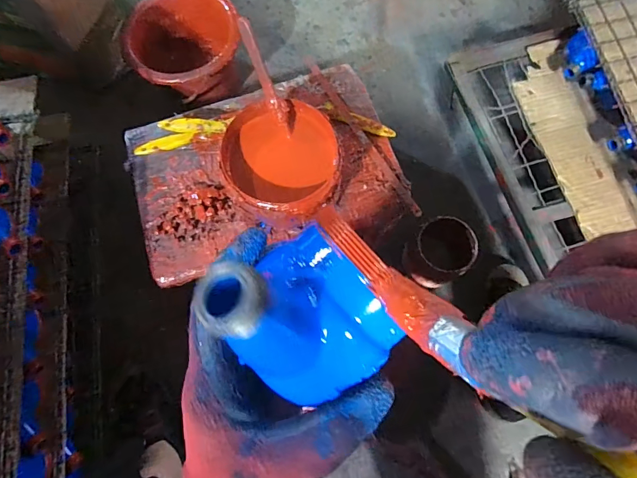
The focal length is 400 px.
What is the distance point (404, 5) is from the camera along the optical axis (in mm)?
920

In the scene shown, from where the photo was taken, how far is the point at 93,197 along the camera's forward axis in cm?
80.0

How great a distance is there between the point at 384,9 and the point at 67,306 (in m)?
0.915

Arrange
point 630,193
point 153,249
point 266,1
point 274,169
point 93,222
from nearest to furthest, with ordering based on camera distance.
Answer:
point 274,169
point 153,249
point 630,193
point 93,222
point 266,1

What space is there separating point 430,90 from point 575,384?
840 millimetres

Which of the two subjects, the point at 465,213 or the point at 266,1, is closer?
the point at 465,213

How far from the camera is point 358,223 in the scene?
1.958 feet

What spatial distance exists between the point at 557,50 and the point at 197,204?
70.4 cm

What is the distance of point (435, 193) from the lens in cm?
80.2

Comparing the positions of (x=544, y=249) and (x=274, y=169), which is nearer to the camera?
(x=274, y=169)

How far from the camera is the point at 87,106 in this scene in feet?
2.665

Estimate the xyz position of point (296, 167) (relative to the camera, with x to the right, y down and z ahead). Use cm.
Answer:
(-2.8, -9.2, 49.7)

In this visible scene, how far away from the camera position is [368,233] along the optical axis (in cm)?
63.6

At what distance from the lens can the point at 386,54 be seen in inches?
34.69

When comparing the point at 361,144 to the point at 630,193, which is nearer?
the point at 361,144

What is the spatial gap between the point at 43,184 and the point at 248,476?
2.331 feet

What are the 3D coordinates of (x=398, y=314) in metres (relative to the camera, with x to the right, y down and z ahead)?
(0.032, 0.030, 0.168)

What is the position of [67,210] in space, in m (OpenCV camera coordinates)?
(-0.462, -0.056, 0.738)

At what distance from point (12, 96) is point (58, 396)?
49.4cm

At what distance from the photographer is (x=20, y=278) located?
23.05 inches

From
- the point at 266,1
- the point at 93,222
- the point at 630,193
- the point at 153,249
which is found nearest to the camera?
the point at 153,249

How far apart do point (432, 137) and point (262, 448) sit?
0.756 meters

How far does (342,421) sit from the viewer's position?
7.44 inches
